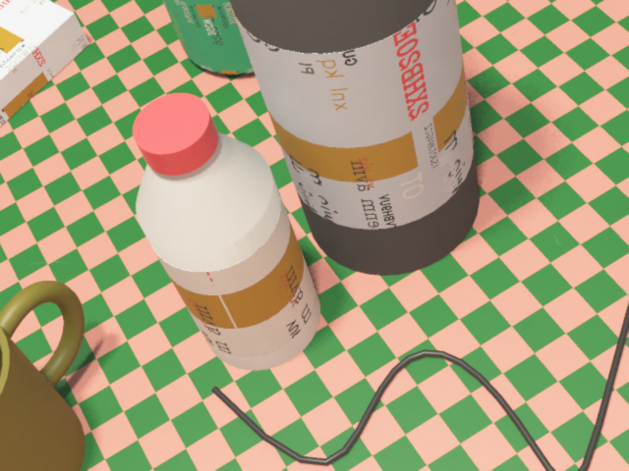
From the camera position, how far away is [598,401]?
0.468 m

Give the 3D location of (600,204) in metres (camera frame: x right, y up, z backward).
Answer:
(0.138, 0.015, -0.525)

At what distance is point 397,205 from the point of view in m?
0.480

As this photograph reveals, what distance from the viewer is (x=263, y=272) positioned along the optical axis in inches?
17.84

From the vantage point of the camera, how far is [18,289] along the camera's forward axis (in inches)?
22.28

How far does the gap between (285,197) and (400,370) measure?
4.76 inches

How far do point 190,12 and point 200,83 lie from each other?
0.054m

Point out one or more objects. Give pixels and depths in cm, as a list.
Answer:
- bottle (223,235): 42.6 cm

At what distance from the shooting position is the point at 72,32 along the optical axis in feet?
2.124

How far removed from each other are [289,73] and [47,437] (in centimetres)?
19.0

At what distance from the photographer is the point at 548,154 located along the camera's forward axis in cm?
54.8

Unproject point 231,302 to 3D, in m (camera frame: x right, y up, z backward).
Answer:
(-0.035, -0.029, -0.460)

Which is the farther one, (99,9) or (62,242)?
(99,9)

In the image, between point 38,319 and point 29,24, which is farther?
point 29,24

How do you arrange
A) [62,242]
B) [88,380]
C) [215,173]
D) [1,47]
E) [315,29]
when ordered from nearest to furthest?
[315,29]
[215,173]
[88,380]
[62,242]
[1,47]

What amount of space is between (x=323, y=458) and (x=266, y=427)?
1.29 inches

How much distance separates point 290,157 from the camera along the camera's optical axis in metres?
0.480

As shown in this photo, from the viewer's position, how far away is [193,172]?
41.4cm
